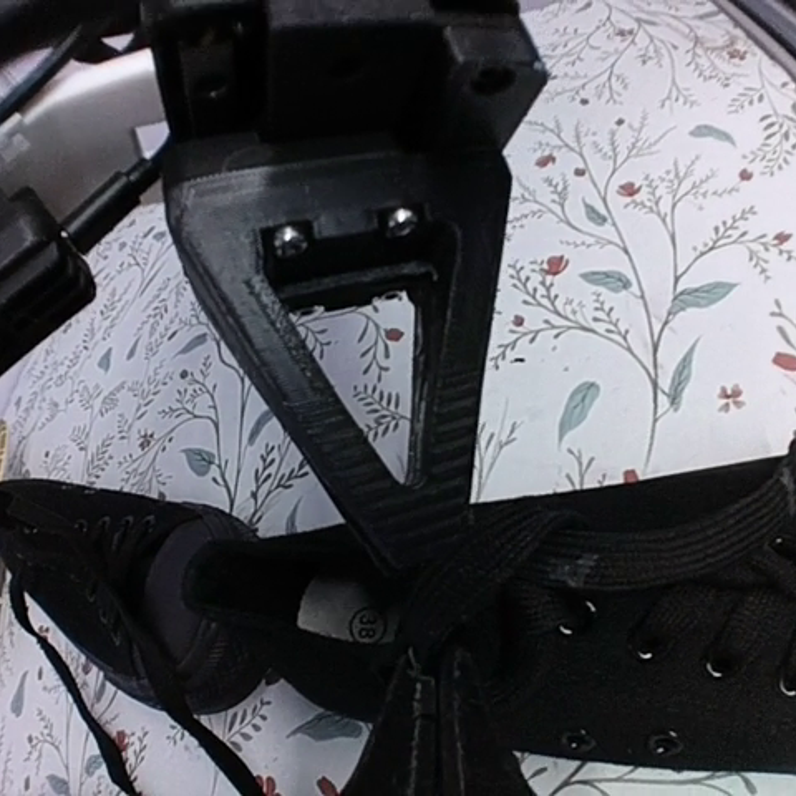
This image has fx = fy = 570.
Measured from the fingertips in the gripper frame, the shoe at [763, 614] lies 6 cm right, 1 cm up and 0 cm forward.
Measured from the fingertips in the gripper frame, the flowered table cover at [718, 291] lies 11 cm right, 4 cm up and 13 cm forward.
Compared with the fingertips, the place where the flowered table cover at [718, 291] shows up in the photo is higher.
